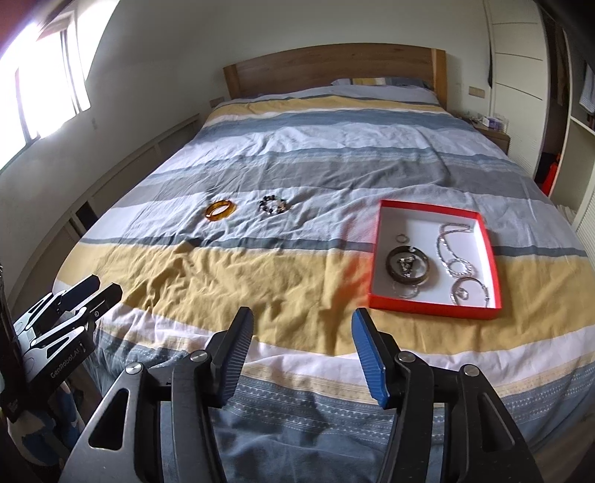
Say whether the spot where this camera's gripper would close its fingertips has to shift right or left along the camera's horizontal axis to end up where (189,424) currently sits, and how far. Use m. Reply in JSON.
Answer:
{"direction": "left", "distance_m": 0.032}

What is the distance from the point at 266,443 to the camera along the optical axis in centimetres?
18.8

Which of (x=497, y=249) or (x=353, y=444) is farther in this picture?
(x=497, y=249)

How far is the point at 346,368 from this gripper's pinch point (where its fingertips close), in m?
0.15

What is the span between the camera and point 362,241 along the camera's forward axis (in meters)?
0.39

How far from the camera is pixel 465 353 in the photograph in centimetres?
21.3

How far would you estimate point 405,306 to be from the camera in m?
0.28

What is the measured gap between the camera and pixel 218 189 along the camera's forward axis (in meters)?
0.61

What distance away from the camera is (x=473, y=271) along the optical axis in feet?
1.01

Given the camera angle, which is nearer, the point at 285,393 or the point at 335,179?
the point at 285,393

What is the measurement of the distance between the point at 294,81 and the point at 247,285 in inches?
72.54

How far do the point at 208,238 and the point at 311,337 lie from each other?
314mm

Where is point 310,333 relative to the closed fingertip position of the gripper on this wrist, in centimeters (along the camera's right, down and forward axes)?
(0.9, 6.9, 16.0)

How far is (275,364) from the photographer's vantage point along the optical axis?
0.828 ft

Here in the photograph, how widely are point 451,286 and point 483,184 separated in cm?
37.2

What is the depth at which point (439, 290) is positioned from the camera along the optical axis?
0.30m

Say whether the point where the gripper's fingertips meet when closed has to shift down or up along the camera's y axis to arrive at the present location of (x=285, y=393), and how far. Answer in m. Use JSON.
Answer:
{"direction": "down", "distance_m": 0.122}

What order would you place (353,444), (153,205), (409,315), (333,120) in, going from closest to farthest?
(353,444) → (409,315) → (153,205) → (333,120)

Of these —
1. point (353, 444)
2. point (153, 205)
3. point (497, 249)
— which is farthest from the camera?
point (153, 205)

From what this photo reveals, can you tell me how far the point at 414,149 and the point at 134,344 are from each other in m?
0.88

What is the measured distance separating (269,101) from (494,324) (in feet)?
5.54

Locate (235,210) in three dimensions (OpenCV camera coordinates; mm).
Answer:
(-161, -102, 519)

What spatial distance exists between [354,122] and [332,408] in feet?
3.51

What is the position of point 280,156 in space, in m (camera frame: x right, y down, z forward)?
(-0.074, -0.322, 0.711)

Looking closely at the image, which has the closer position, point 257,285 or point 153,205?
point 257,285

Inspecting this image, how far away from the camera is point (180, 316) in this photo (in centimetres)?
33.0

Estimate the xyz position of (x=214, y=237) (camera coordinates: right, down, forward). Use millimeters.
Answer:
(-191, -33, 464)
